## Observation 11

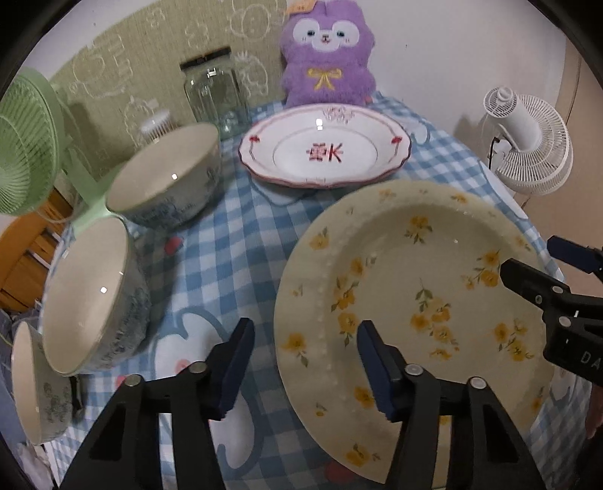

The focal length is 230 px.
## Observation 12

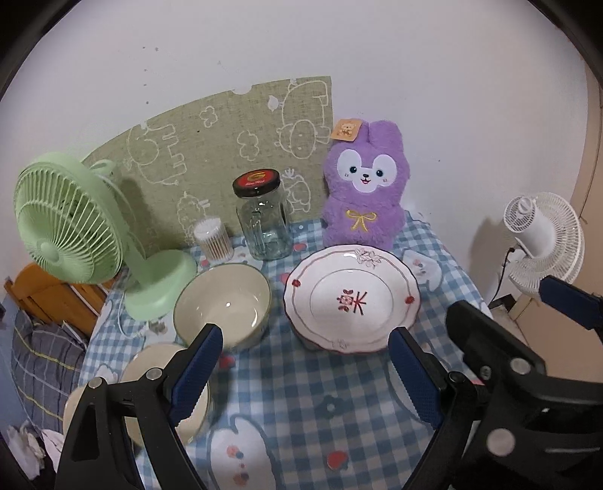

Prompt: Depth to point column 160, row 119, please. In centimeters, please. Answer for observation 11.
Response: Approx. 24.0 centimetres

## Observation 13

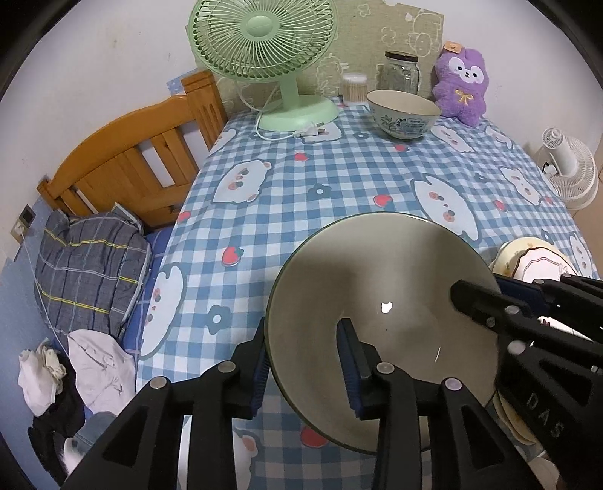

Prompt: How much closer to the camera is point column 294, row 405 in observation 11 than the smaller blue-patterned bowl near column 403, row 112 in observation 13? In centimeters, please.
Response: 15.6 centimetres

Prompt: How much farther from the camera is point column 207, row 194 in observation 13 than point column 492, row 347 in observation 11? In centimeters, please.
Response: 18.5 centimetres

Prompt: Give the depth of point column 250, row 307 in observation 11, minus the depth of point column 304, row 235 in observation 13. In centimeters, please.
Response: -8.2 centimetres

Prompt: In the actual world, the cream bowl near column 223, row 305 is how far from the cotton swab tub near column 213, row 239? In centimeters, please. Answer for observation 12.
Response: Approx. 12.9 centimetres

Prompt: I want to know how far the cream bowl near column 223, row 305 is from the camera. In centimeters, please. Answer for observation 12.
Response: Approx. 29.4 centimetres

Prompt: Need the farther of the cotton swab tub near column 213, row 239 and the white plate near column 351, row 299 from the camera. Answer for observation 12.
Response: The cotton swab tub

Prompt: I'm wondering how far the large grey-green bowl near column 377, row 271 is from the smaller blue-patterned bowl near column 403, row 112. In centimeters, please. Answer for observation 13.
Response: Approx. 25.8 centimetres

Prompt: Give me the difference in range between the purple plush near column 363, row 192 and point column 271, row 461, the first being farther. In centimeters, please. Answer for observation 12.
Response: Approx. 14.3 centimetres

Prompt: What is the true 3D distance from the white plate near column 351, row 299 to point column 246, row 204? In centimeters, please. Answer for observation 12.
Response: Approx. 19.8 centimetres

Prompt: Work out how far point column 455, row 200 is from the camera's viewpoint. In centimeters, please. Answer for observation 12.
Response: Approx. 46.2 centimetres

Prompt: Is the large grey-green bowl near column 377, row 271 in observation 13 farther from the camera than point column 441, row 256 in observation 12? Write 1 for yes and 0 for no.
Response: 0

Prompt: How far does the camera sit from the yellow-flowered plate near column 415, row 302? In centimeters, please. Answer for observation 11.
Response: Approx. 13.9 centimetres

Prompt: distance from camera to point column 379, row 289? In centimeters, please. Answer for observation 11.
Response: Approx. 14.4 centimetres

